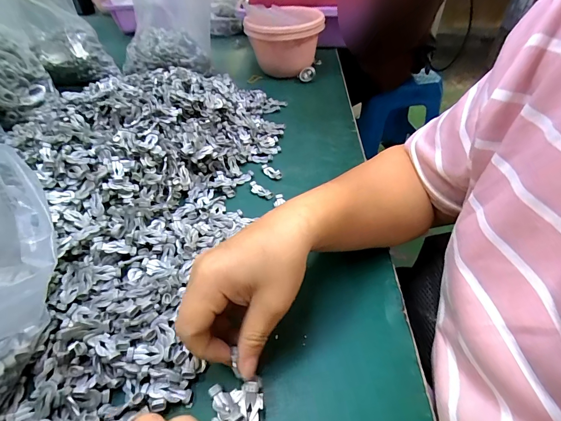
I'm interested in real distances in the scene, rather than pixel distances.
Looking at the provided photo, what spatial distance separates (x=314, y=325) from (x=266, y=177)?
20.8 centimetres

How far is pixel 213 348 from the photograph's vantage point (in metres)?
0.220

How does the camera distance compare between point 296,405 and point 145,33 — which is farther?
point 145,33

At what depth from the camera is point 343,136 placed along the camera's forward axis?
0.481m

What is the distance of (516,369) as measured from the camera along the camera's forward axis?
187 mm

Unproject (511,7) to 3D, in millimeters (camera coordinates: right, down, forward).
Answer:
(1214, -1064, 1722)

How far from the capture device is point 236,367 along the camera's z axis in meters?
0.228

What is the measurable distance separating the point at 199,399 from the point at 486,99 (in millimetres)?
282

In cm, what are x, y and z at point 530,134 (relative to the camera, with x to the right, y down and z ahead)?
(14.4, -4.4, 18.9)

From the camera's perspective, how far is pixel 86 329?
0.261 metres

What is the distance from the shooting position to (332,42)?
0.697 metres

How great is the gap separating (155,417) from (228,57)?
0.725 m

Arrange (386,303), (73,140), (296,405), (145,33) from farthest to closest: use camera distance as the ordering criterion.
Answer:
(145,33)
(73,140)
(386,303)
(296,405)

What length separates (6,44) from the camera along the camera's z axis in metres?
0.525

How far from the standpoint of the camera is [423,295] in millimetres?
354

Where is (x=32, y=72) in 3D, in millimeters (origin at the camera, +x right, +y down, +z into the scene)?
(-419, -233, 553)

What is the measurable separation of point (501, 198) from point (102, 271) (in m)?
0.332

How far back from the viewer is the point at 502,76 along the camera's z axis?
0.202 meters

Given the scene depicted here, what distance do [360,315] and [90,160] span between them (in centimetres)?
33.2

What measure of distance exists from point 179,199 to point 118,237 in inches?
3.31

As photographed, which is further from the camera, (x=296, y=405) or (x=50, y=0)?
(x=50, y=0)

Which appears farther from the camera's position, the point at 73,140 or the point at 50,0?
the point at 50,0

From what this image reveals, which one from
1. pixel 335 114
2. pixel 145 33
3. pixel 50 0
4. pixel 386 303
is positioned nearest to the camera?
pixel 386 303
